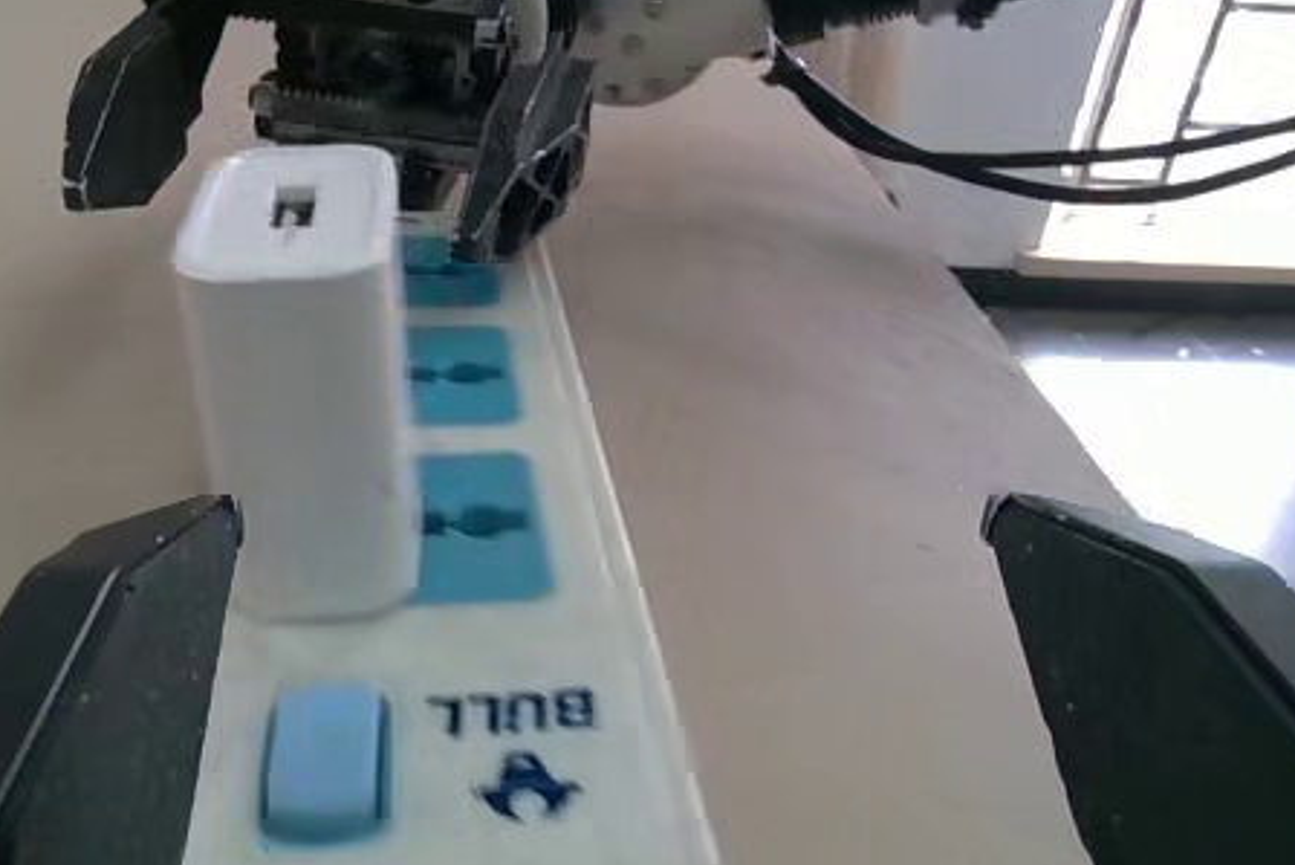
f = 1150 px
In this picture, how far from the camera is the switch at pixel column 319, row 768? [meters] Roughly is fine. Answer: Roughly 0.12 meters.
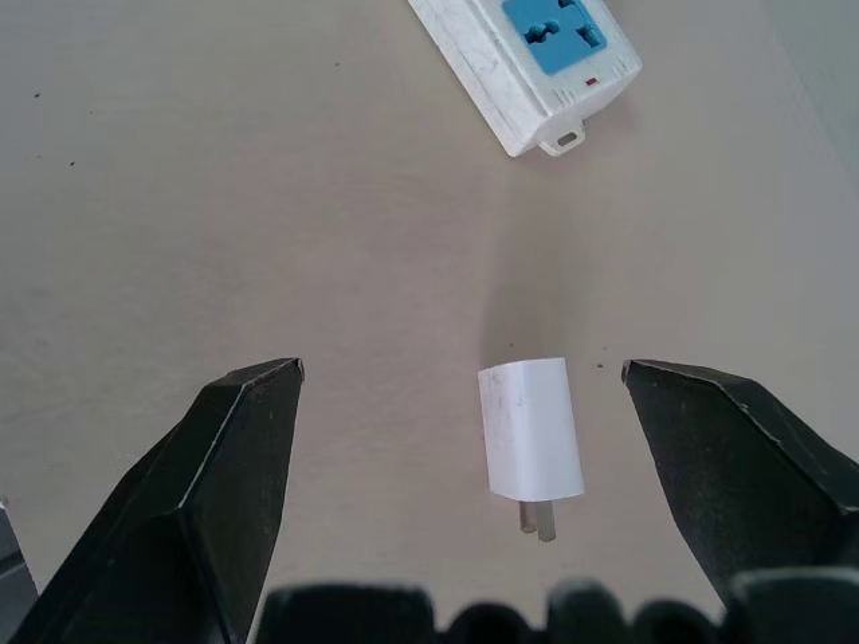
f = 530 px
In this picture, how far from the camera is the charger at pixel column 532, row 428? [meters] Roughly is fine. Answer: Roughly 0.19 meters.
